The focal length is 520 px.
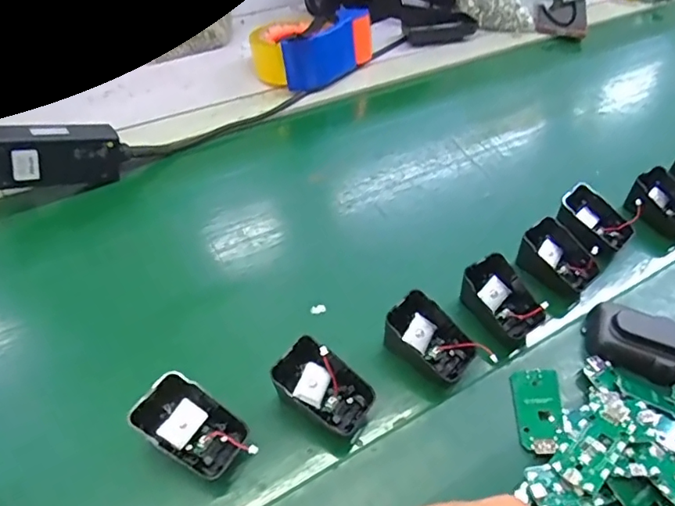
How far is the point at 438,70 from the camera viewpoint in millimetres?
838

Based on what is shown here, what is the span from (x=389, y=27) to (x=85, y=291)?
552mm

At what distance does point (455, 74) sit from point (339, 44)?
26.6 centimetres

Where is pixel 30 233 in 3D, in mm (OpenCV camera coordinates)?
(-322, -20, 565)

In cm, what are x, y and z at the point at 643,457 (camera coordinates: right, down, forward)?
(19.7, 13.1, 31.9)

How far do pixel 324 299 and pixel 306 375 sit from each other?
1.071 feet

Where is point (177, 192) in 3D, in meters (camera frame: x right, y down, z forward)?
(-0.196, -0.074, 0.652)

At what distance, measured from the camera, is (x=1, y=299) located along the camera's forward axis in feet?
1.81

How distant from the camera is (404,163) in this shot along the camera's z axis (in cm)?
58.5

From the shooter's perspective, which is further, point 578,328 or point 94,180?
point 94,180

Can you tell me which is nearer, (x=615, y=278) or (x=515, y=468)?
(x=515, y=468)

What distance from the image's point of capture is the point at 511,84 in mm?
922

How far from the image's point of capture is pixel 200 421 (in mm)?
348

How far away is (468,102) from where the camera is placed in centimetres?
91.5

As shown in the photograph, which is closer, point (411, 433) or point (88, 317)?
point (411, 433)

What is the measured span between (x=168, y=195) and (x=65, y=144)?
155 mm

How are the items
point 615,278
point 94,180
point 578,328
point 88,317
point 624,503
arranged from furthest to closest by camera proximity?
point 88,317
point 94,180
point 615,278
point 578,328
point 624,503

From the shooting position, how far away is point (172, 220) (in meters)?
0.66

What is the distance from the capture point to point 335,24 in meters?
0.68

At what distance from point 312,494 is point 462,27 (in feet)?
2.34

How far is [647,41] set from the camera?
992 millimetres

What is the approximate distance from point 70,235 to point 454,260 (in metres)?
0.42

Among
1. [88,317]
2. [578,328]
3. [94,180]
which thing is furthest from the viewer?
[88,317]
